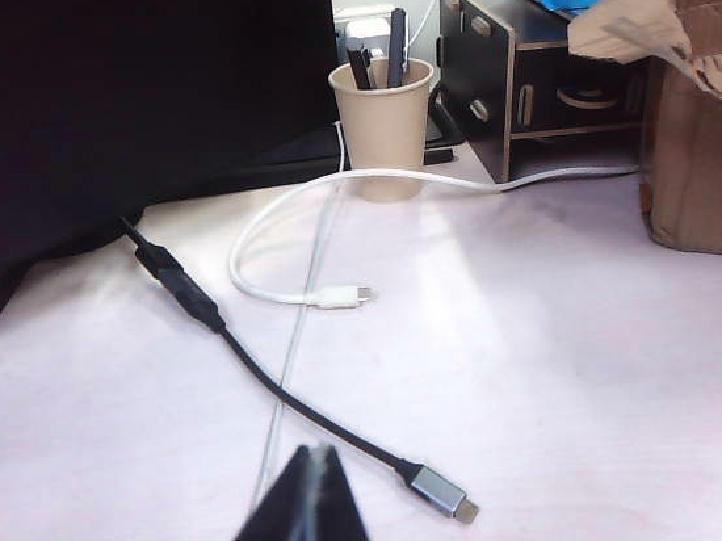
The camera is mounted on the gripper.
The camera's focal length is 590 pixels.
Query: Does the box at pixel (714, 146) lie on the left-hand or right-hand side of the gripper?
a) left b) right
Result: b)
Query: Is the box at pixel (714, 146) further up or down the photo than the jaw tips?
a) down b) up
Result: b)
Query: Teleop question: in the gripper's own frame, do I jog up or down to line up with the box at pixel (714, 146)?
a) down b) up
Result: a)
